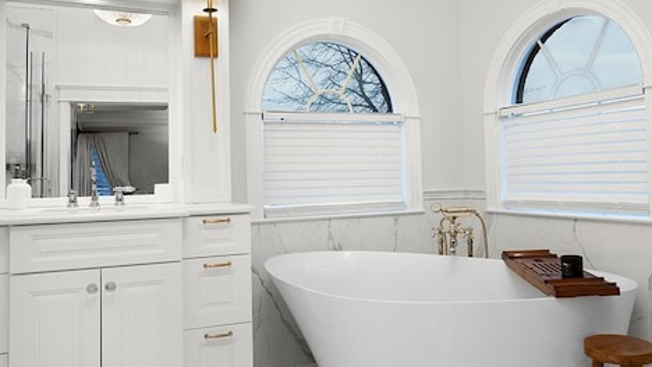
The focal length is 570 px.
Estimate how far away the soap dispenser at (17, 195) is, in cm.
263.1
